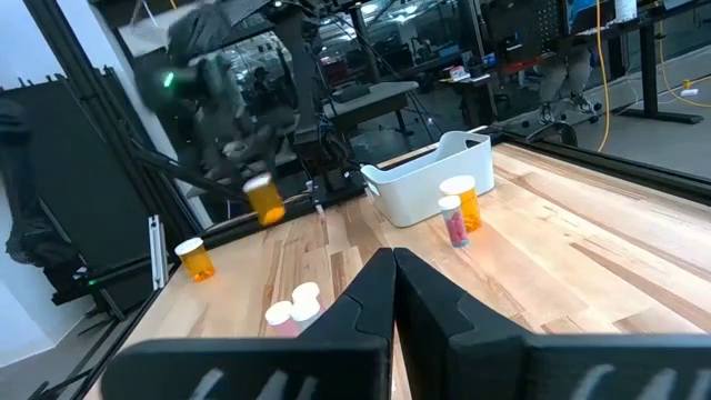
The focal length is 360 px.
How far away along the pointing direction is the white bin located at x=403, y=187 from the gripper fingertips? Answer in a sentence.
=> Projected onto the approach axis, the distance from the fingertips to the white bin located at x=403, y=187 comes to 39.7 centimeters.
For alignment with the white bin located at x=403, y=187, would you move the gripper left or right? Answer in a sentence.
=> With the gripper as reference, the white bin located at x=403, y=187 sits to the right.
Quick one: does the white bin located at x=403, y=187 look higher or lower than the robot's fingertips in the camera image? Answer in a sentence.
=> The white bin located at x=403, y=187 is higher in the camera image.
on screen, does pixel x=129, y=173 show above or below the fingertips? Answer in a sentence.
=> Pixel x=129, y=173 appears above the fingertips in the camera image.
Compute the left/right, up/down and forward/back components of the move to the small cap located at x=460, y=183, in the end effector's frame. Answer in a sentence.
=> Using the gripper's own axes, the move from the fingertips to the small cap located at x=460, y=183 is 11.8 centimeters to the right, 9.2 centimeters down and 36.2 centimeters forward.
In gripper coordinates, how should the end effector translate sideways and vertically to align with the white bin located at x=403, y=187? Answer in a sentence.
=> To line the gripper up with the white bin located at x=403, y=187 in its own frame, it should move 4.7 centimeters to the right and 10.8 centimeters down.
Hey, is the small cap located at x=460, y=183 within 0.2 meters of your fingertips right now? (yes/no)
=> no
